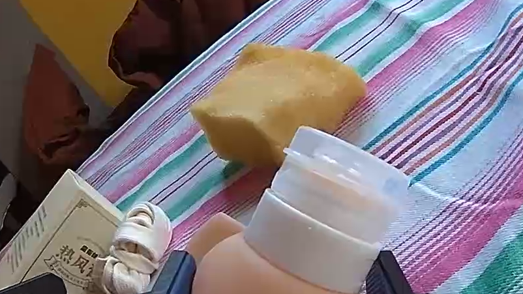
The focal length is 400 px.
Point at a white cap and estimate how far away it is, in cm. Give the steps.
Position in the image: (332, 204)
Edges: (295, 275), (359, 148)
Size in the image = √((359 − 295)² + (275 − 148)²) = 142 px
True size ≈ 3.5 cm
Distance = focal length × true size / size in the image = 400 × 3.5 / 142 = 9.9 cm
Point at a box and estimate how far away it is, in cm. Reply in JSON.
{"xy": [71, 230], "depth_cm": 18.8}
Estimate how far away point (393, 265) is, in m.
0.103
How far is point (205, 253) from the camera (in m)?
0.120
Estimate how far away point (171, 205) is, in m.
0.224
